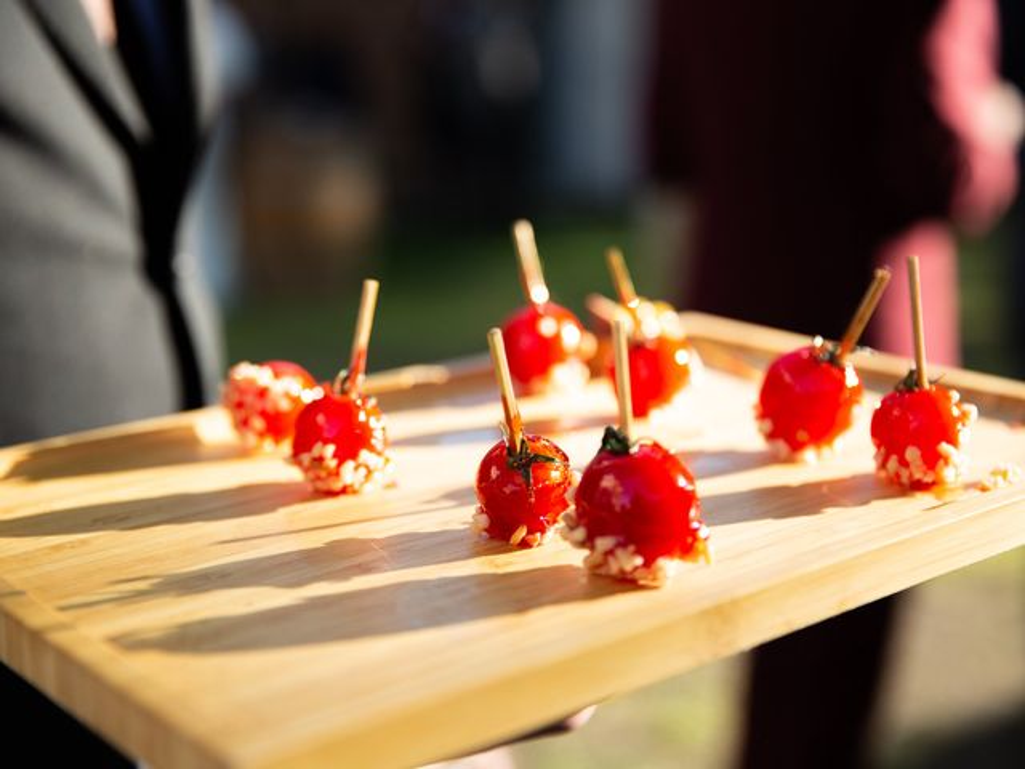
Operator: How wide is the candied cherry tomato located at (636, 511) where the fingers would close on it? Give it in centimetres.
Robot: approx. 2.9 cm
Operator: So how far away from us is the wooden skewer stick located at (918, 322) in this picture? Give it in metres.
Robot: approx. 0.507 m
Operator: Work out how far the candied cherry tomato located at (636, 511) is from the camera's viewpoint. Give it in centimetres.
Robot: approx. 44.7 cm
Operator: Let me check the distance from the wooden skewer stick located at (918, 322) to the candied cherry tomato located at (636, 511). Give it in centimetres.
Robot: approx. 10.1 cm
